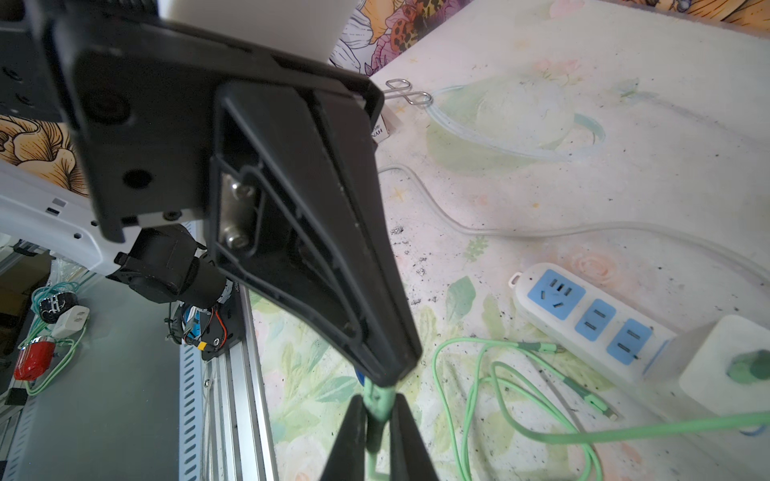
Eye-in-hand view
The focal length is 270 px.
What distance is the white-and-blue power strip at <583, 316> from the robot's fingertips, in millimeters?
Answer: Something like 219 millimeters.
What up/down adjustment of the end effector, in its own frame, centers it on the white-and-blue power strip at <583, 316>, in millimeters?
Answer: Move the gripper 60 millimeters down.
